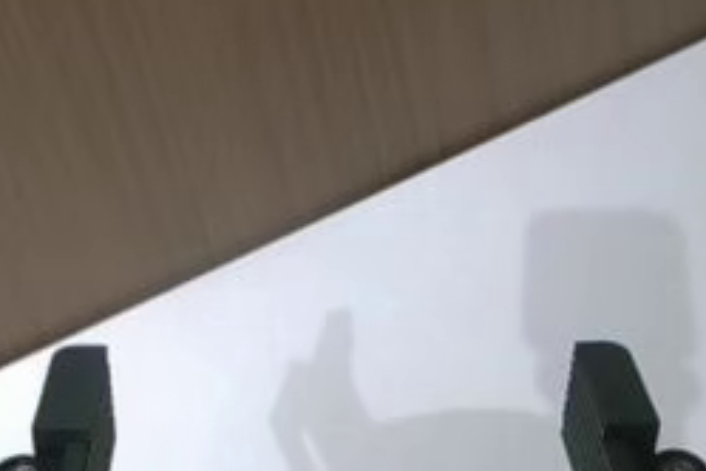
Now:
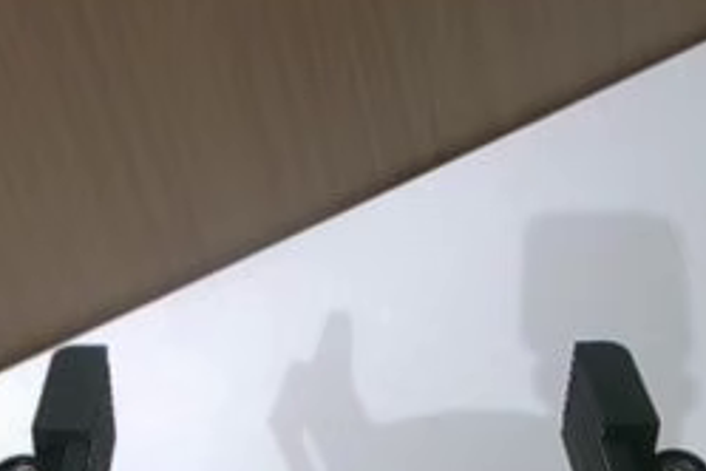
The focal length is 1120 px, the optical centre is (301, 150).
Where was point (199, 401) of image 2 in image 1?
[203, 396]
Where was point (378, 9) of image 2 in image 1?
[382, 4]
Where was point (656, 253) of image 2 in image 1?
[661, 249]
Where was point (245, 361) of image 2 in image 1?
[249, 356]
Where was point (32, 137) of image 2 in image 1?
[36, 132]
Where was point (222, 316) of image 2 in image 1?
[226, 311]
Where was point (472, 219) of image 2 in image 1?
[476, 215]
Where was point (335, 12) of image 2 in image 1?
[340, 7]
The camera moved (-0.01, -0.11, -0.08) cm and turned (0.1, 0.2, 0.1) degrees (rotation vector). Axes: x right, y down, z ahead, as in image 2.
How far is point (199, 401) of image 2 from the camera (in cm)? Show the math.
In image 1: (203, 396)
Lens distortion: small
Corrected for the turn = (203, 396) rotated by (-0.1, -0.2, -0.1) degrees = (199, 398)
Shift in y = 398 − 401 = -3 px, too small to triangulate
Estimated depth ≈ 36.4 cm
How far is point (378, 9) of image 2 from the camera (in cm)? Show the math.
In image 1: (382, 4)
Lens distortion: small
Corrected for the turn = (382, 4) rotated by (-0.1, -0.2, -0.1) degrees = (378, 6)
Shift in y = 6 − 9 = -3 px, too small to triangulate
Estimated depth ≈ 42.5 cm
